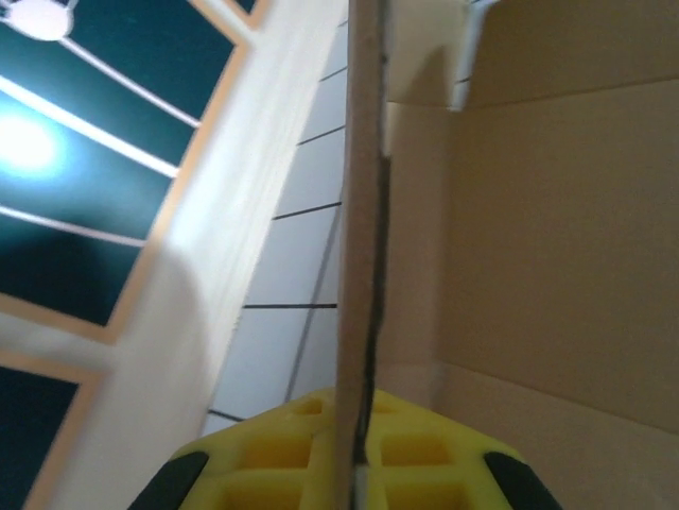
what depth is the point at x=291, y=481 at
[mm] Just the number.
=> 58
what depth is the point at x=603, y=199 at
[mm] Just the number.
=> 178
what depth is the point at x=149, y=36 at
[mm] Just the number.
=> 369
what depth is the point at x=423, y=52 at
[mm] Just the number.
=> 212
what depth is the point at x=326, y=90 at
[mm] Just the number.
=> 503
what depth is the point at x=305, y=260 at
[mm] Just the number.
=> 382
